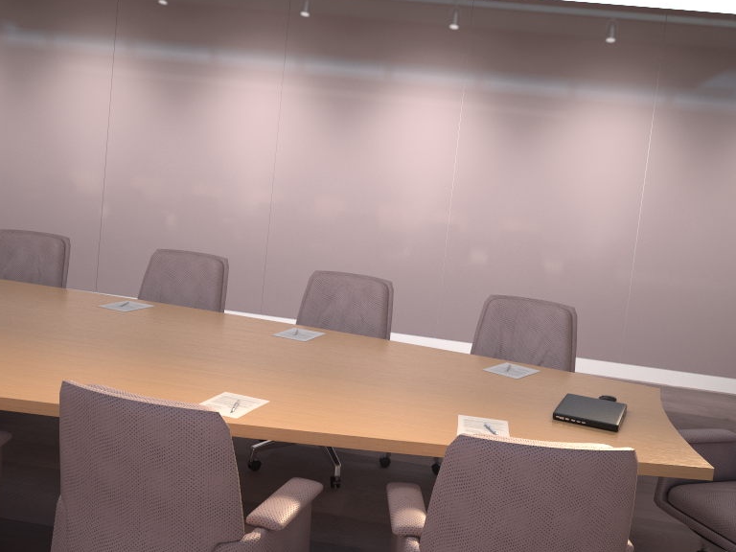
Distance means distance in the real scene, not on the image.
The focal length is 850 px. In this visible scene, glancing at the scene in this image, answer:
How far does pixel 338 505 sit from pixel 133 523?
1.88 meters

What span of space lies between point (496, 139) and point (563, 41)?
953mm

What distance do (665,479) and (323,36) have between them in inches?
195

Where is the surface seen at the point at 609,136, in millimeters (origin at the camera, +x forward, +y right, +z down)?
(6867, 1982, -1141)

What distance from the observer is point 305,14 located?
7178mm

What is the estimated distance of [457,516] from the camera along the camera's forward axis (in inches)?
83.9

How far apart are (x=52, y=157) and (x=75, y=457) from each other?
6.09 metres

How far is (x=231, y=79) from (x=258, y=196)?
1.05m

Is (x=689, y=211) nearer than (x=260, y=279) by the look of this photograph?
Yes

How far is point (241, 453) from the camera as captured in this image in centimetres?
448

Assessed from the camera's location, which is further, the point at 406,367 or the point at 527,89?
the point at 527,89

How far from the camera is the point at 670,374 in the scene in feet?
23.0

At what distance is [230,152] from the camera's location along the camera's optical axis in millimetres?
7431

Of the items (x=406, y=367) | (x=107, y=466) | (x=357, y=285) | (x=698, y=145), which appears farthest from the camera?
(x=698, y=145)

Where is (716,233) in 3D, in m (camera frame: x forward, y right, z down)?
(6.82, 2.83, -0.35)

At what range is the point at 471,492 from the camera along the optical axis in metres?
2.10

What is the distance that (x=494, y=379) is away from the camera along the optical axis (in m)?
3.49

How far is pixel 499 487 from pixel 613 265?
523 centimetres

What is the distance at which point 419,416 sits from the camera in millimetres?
2871

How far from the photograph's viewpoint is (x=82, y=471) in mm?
2207

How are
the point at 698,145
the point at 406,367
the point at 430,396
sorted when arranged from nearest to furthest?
the point at 430,396
the point at 406,367
the point at 698,145

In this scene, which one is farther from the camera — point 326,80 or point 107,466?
point 326,80

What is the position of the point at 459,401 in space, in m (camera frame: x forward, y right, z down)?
(3.11, 0.33, 0.45)
